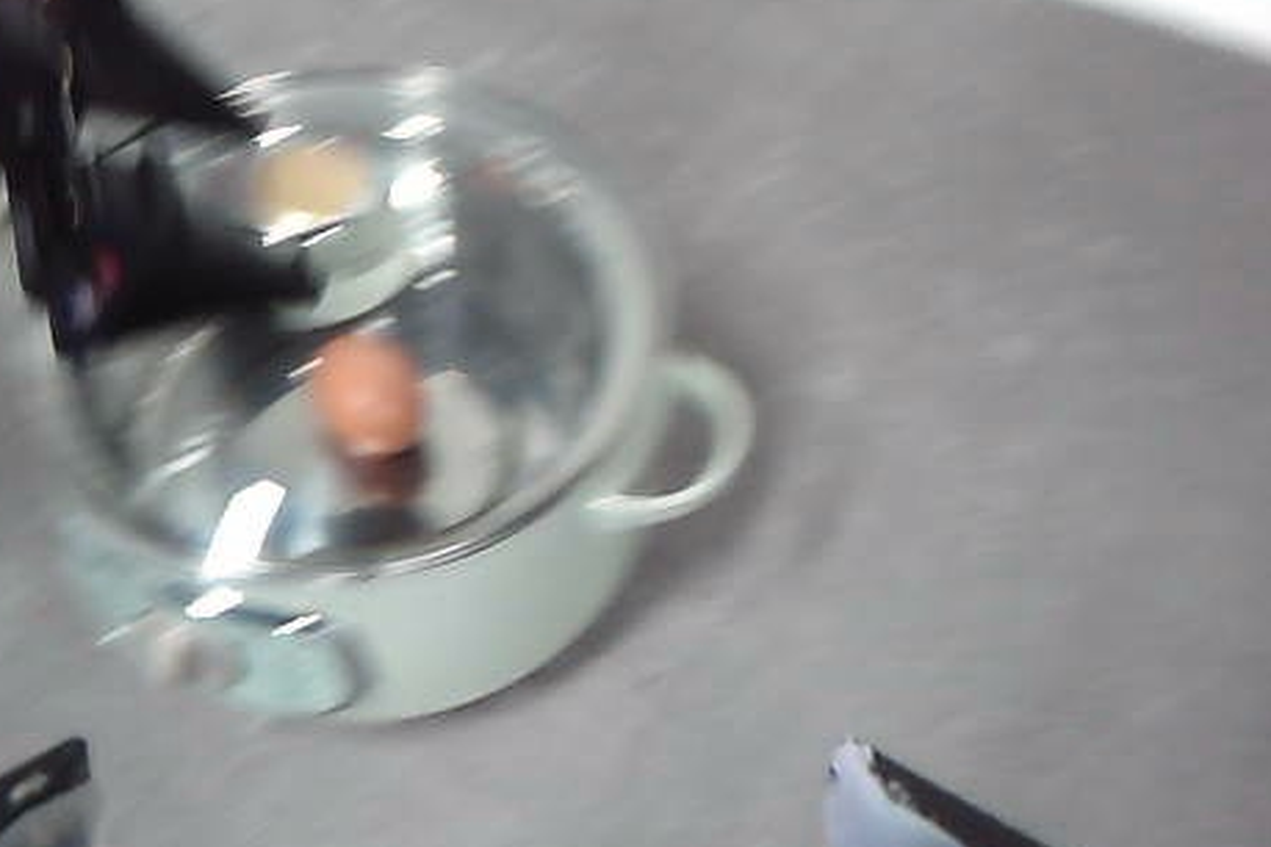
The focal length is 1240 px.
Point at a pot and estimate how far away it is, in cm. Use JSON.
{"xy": [275, 574], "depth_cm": 39.9}
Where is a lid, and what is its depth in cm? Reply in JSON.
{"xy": [380, 422], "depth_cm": 50.0}
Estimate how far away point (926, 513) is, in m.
0.56
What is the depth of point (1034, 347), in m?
0.61
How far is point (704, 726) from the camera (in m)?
0.51
